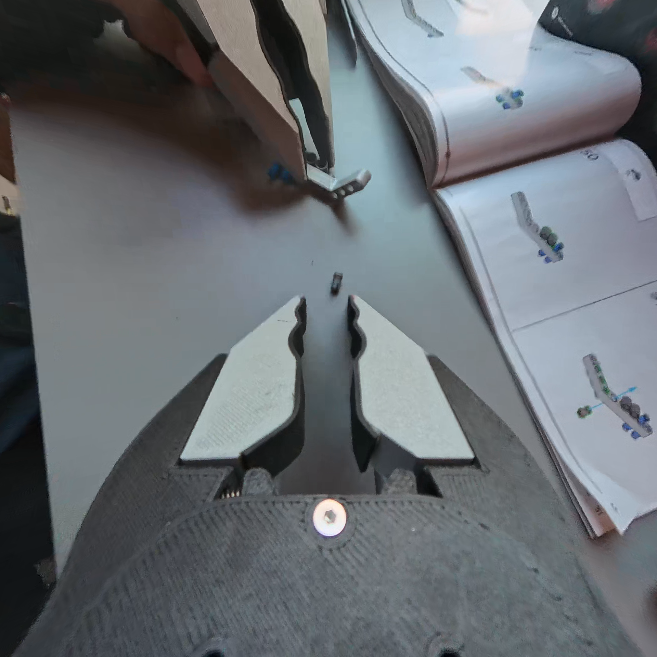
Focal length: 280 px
Operator: Guess how far the small dark grey plastic pin at pixel [336, 282] is from the lens. In cm, please. A rough figure will do. Don't use digits.
Robot: Fifteen centimetres
Operator: What distance separates the point at [567, 90] from the camera, in cm? A rough figure will do. Don't use digits.
Robot: Fifteen centimetres
Operator: Work out whether the point at [279, 428] or the point at [449, 316] is the more distant one.
Robot: The point at [449, 316]
Operator: What's the camera depth reading for the point at [336, 536], in cm? A rough figure will do. Don't use digits.
Robot: Five centimetres
